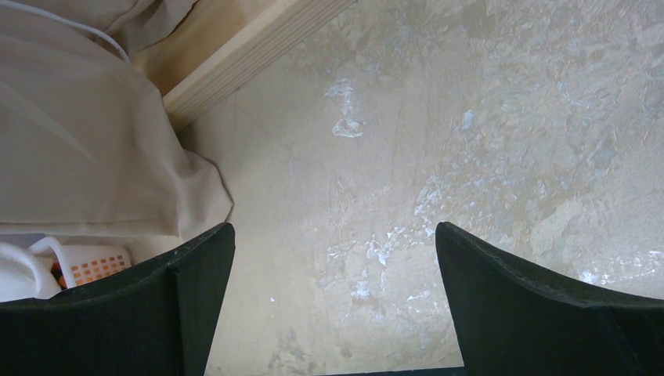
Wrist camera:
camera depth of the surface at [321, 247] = 36.7 cm
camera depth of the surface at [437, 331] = 31.5 cm
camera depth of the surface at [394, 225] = 32.3 cm
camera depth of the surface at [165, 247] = 50.6 cm
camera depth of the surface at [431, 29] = 28.5 cm
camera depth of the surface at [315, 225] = 36.8 cm
